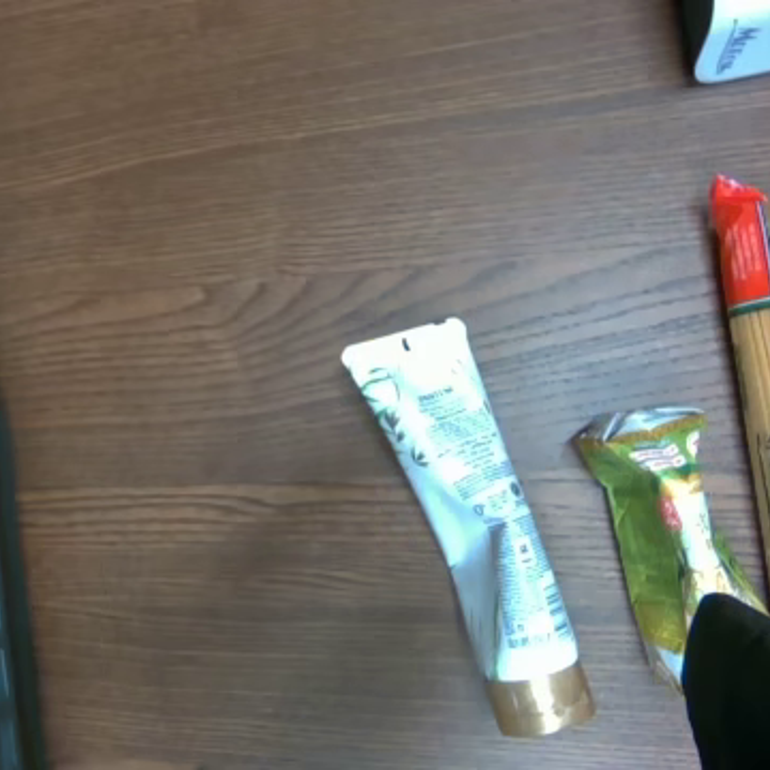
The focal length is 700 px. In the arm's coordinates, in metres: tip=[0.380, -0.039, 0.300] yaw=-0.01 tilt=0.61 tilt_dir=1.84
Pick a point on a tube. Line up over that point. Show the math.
Tube: pixel (413, 366)
Where the gripper would land: (410, 514)
Gap right in the picture: about 0.004 m
Gap up in the picture: about 0.080 m
Picture right, in the arm's axes = (cos(yaw), sin(yaw)) = (cos(-0.01), sin(-0.01)) = (1.000, -0.010)
Picture up, in the arm's axes = (-sin(yaw), cos(yaw)) = (0.010, 1.000)
Move = gap right * picture right + gap up * picture up = 0.004 * (1.000, -0.010) + 0.080 * (0.010, 1.000) = (0.005, 0.080) m
Goal = tip + move = (0.380, -0.039) + (0.005, 0.080) = (0.385, 0.041) m
Distance to move = sqrt(0.005^2 + 0.080^2) = 0.080 m
Already lined up (within 0.02 m)? 0.080 >= 0.02, so no
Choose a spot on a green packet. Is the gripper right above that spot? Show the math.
Green packet: pixel (636, 445)
Where the gripper would land: (410, 514)
Gap right in the picture: about 0.109 m
Gap up in the picture: about 0.036 m
Picture right, in the arm's axes = (cos(yaw), sin(yaw)) = (cos(-0.01), sin(-0.01)) = (1.000, -0.010)
Picture up, in the arm's axes = (-sin(yaw), cos(yaw)) = (0.010, 1.000)
Move = gap right * picture right + gap up * picture up = 0.109 * (1.000, -0.010) + 0.036 * (0.010, 1.000) = (0.109, 0.035) m
Goal = tip + move = (0.380, -0.039) + (0.109, 0.035) = (0.489, -0.004) m
Distance to move = sqrt(0.109^2 + 0.035^2) = 0.114 m
Lined up (within 0.02 m)? 0.114 >= 0.02, so no
